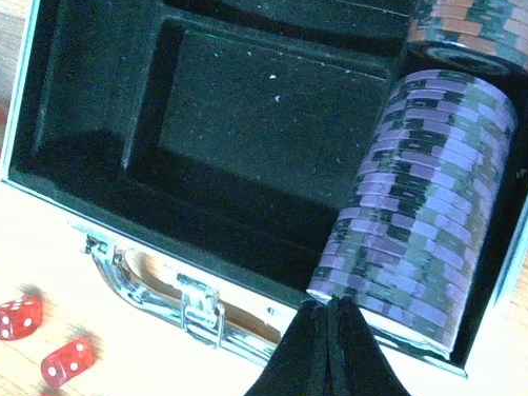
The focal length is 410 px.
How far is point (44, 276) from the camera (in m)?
0.21
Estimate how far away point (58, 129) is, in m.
0.18
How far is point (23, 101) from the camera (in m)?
0.17
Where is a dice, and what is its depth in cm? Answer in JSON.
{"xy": [18, 318], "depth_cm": 20.6}
